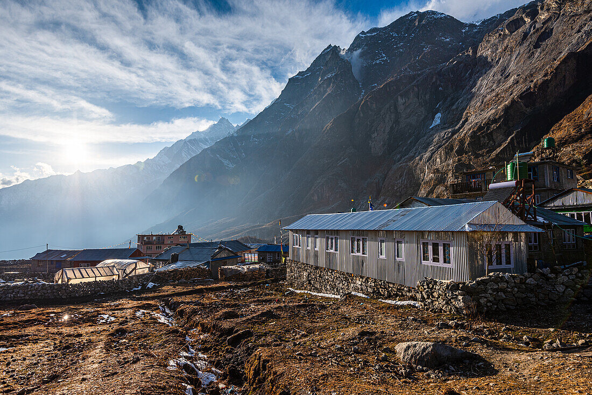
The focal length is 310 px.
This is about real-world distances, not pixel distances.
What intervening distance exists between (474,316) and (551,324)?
10.2 ft

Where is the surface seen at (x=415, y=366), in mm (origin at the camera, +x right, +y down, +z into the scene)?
(4102, 5798, 10734)

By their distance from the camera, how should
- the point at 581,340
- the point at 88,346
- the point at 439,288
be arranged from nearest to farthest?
the point at 581,340, the point at 88,346, the point at 439,288

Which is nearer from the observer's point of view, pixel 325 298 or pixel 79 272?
pixel 325 298

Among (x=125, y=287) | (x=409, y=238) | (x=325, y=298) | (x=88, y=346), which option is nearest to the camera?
(x=88, y=346)

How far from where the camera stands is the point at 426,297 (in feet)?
61.3

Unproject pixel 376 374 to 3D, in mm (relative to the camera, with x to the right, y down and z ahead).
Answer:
(2716, 5928, 10508)

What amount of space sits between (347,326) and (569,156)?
2882 inches

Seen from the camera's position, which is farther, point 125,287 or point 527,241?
point 125,287

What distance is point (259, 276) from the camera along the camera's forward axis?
43.2 m

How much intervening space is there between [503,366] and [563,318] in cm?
776

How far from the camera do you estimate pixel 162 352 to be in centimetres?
1416

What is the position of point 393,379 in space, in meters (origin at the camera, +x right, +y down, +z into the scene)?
(3.13, 5.87, 10.10)

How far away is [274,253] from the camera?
2584 inches

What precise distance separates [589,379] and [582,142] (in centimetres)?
7855

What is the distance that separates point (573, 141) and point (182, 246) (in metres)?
86.4

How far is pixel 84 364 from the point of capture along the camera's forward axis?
12.5m

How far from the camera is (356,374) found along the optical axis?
10.5m

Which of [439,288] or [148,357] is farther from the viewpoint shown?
[439,288]

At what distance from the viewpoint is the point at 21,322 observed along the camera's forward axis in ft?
64.2

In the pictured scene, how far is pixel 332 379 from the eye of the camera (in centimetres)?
1024

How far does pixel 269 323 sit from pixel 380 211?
14833mm

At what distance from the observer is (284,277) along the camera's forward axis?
42.7m
